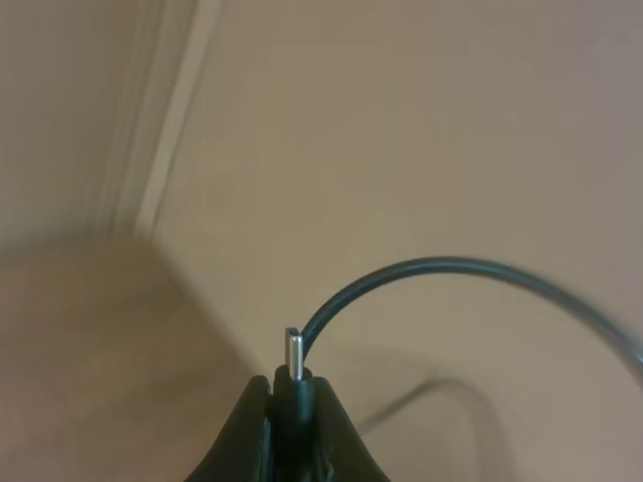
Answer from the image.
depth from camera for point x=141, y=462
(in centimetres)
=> 35.7
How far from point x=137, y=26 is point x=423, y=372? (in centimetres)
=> 39.2
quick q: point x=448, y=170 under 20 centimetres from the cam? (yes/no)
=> no
